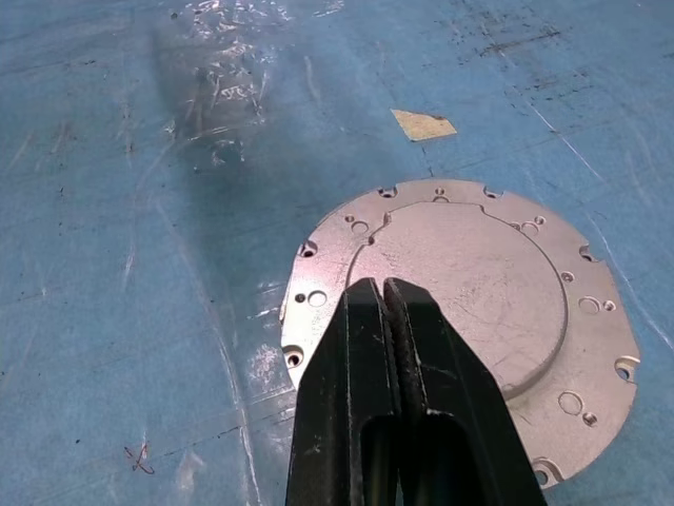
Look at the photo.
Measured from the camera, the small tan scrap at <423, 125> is 218 millimeters away.
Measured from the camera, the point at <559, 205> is 182 millimeters away.
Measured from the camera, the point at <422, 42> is 263 millimeters away.
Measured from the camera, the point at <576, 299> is 114 millimeters away.
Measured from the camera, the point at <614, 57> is 242 millimeters away.
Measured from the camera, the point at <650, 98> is 219 millimeters away.
